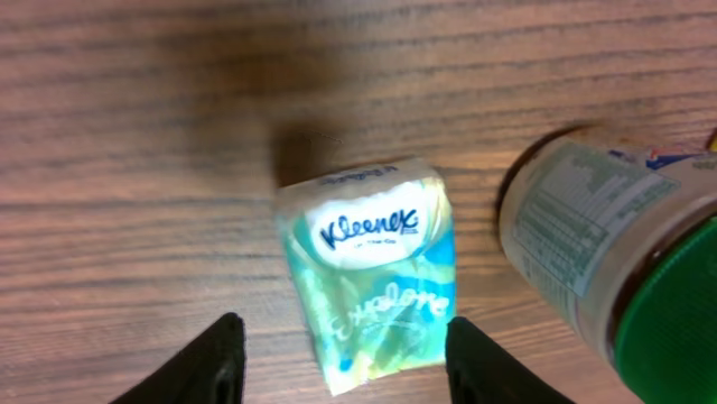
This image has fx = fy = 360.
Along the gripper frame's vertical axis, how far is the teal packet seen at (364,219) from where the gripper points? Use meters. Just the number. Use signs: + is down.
-0.021
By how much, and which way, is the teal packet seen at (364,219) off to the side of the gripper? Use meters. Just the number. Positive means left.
-0.003
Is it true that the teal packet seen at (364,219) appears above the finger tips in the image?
yes
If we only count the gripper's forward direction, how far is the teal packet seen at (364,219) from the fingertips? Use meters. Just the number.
0.023
